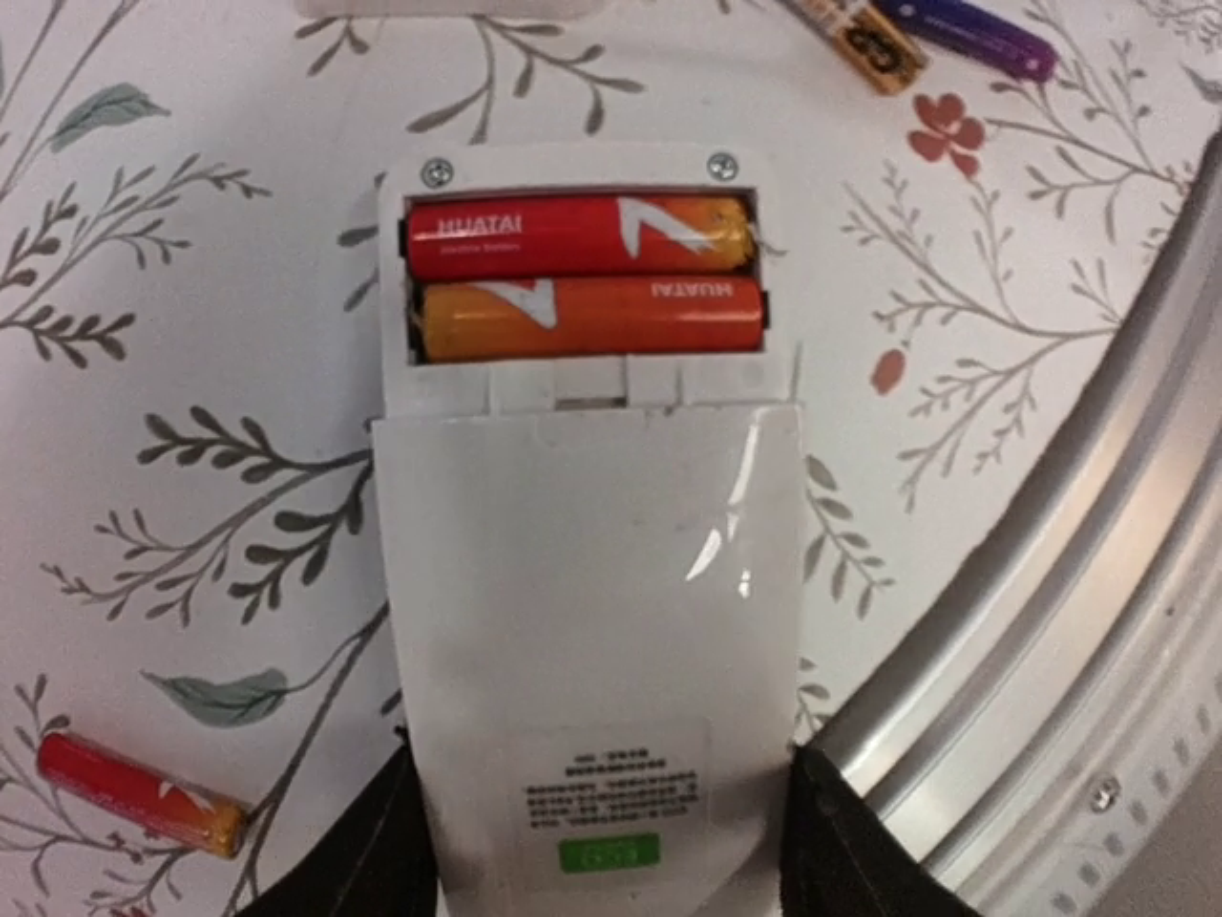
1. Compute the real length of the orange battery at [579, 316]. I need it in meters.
~0.044 m
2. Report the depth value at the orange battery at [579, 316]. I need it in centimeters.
~7.8 cm
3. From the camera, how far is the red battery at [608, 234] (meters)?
~0.077 m
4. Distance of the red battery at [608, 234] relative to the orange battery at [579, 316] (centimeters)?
~1.1 cm
